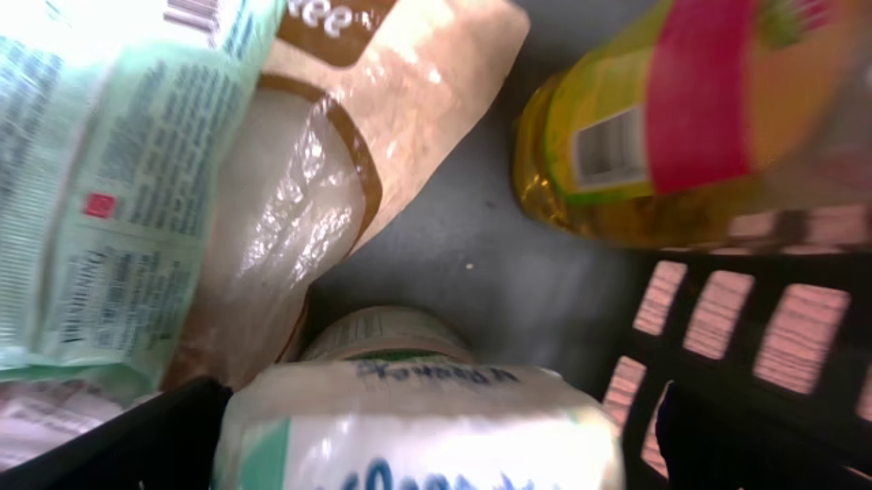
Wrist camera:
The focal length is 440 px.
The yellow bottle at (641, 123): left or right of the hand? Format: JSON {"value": "right"}
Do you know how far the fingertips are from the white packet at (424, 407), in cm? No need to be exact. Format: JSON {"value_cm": 4}
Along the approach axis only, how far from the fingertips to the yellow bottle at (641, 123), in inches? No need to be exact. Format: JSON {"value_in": 1}
